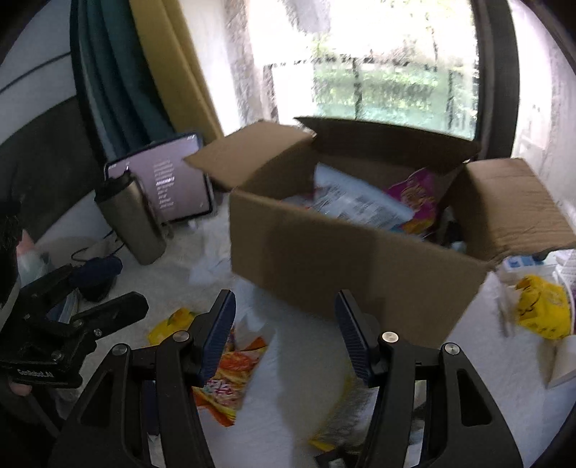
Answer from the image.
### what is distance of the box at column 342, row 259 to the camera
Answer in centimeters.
I'd estimate 18.3cm.

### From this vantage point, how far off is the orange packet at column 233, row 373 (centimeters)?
Approximately 16.8cm.

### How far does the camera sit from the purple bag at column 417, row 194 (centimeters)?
Estimated at 29.5cm.

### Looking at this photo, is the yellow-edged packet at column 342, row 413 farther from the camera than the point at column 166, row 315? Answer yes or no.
no

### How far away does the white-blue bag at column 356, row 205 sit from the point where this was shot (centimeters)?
20.3cm.

